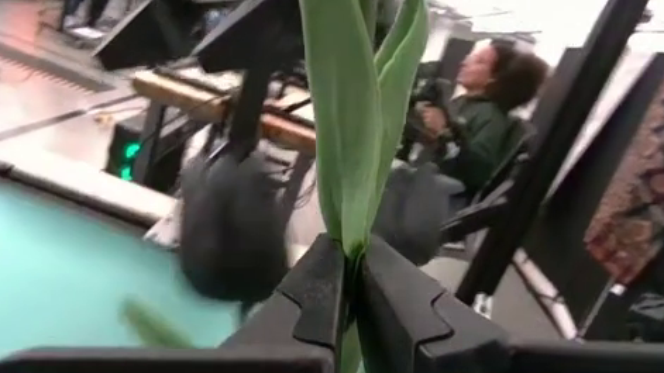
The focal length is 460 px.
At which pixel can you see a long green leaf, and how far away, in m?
[348, 225], 0.106 m

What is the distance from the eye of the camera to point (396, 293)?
7.4 cm

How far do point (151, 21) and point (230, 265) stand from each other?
0.588 ft

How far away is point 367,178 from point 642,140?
317.2 centimetres

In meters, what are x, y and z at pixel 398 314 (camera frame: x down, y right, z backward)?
(0.019, 0.010, -0.068)

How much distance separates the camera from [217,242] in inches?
4.89

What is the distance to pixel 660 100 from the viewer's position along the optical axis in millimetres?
2681

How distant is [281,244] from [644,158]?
309.4 cm

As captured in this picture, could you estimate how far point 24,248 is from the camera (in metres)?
0.530

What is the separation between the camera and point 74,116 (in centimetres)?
332.9

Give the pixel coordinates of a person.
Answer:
(487,104)

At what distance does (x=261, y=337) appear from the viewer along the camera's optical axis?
0.060m

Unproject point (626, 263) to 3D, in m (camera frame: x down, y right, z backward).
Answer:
(0.414, 1.573, -2.522)

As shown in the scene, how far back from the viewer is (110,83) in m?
4.289

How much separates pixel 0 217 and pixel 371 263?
2.126 feet

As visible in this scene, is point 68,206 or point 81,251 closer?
point 81,251

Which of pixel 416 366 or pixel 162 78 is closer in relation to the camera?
pixel 416 366

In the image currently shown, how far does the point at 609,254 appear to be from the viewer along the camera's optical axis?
2.663 meters

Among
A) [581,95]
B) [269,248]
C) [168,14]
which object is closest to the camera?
[269,248]
